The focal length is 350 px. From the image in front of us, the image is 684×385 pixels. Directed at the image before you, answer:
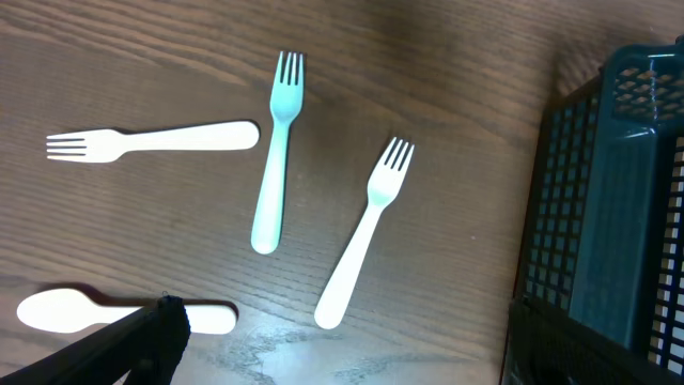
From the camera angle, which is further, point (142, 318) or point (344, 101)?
point (344, 101)

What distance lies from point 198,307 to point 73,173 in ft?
0.483

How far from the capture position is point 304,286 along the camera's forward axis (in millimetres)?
280

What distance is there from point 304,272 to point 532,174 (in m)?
0.207

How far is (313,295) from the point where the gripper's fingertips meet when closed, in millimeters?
193

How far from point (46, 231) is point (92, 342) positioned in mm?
280

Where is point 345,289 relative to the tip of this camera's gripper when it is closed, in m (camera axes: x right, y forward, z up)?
(0.001, 0.185, -0.044)

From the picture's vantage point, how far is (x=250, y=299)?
0.278 m

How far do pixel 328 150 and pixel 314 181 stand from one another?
2.8 cm

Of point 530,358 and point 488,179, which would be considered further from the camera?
point 488,179

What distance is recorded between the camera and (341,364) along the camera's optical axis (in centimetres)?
28.0

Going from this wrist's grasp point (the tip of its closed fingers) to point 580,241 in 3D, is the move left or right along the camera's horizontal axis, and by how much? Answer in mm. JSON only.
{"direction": "right", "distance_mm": 144}

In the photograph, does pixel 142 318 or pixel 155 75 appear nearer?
pixel 142 318

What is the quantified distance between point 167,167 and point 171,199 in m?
0.026

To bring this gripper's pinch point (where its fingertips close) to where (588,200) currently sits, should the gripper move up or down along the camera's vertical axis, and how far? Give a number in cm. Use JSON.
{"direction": "up", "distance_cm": 2.9}

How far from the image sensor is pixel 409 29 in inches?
11.48

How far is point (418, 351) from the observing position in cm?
28.3

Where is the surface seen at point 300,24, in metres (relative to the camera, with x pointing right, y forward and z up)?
(-0.037, 0.288, 0.141)

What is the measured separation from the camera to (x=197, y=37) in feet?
0.932

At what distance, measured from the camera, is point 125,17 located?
282 mm

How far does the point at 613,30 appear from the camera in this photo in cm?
29.9

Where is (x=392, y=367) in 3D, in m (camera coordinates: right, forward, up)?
(0.039, 0.281, -0.142)

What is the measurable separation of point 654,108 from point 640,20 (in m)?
0.095

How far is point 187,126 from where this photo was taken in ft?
0.922

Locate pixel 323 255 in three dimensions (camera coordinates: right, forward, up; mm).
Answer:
(-18, 282, -50)
